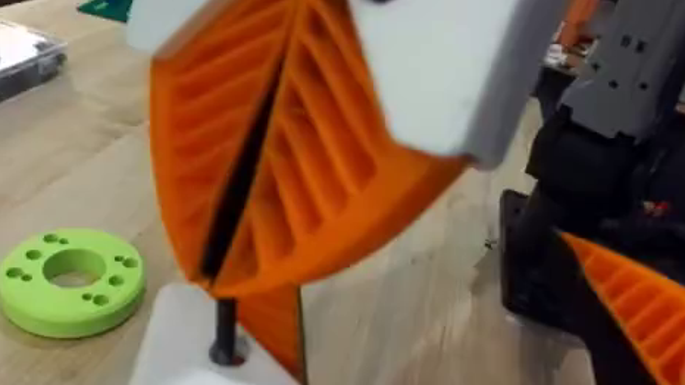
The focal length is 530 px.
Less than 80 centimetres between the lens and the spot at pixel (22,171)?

Yes

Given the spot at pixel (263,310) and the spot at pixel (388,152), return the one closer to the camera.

The spot at pixel (388,152)

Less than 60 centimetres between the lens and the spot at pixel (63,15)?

No

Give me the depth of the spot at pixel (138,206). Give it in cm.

Around 43.6 centimetres

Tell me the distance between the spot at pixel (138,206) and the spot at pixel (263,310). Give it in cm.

Around 30.1 centimetres

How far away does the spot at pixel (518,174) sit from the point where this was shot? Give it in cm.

Around 68.5 centimetres

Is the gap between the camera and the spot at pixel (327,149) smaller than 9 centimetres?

No

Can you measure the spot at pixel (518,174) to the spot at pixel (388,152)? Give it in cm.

Around 60.8 centimetres

